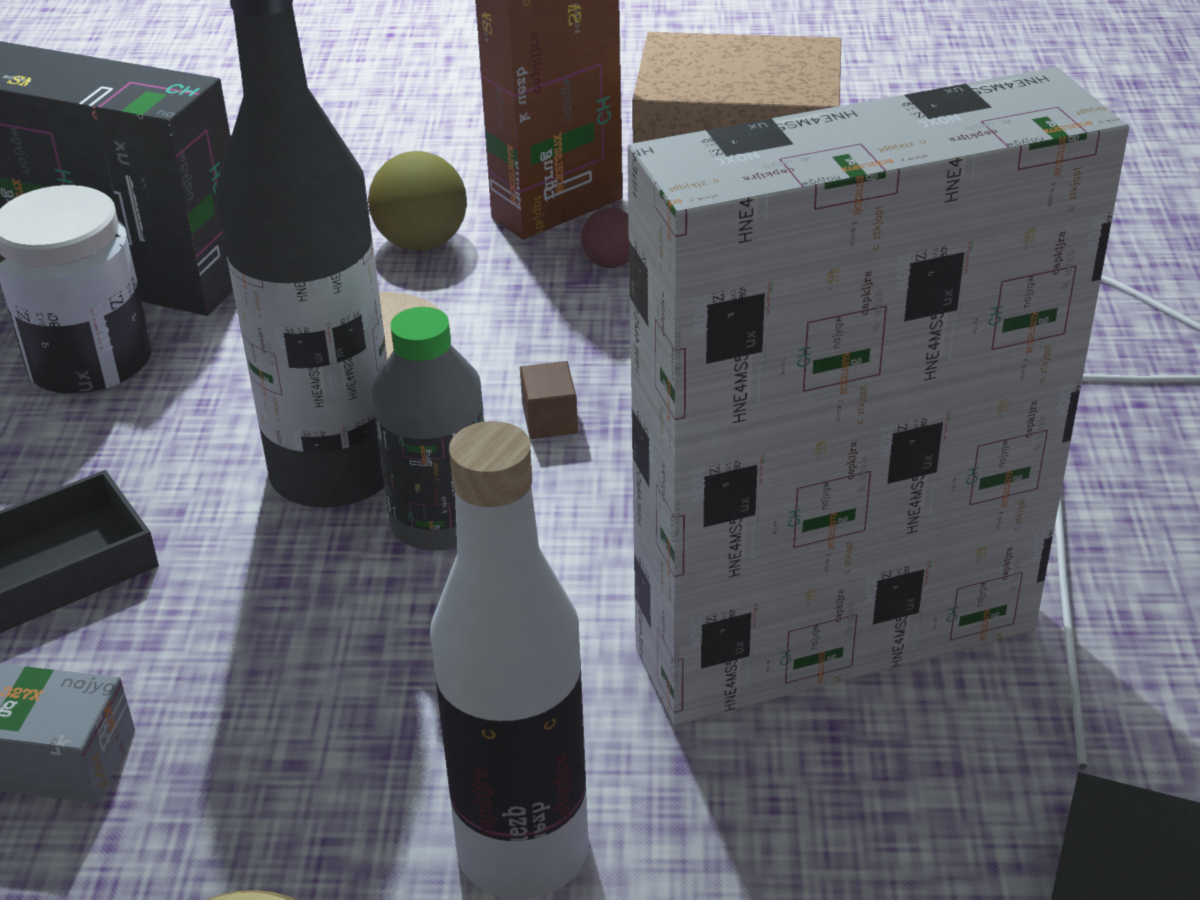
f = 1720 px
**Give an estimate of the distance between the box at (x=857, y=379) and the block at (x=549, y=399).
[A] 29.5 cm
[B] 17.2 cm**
A

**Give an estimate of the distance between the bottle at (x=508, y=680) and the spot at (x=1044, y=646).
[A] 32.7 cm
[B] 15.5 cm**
A

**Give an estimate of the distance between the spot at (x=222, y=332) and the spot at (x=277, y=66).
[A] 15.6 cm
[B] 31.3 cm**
B

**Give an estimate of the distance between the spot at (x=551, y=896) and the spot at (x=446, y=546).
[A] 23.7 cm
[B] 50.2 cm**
A

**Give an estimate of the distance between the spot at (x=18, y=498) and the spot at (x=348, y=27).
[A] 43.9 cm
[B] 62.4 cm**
B

